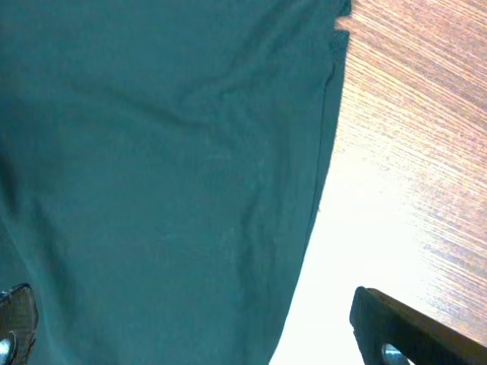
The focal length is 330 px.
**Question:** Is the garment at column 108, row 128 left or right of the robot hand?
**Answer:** Left.

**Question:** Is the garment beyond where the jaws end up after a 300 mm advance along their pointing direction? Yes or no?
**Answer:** No

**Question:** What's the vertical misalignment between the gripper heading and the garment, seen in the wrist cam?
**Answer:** Offset is 4 mm up.

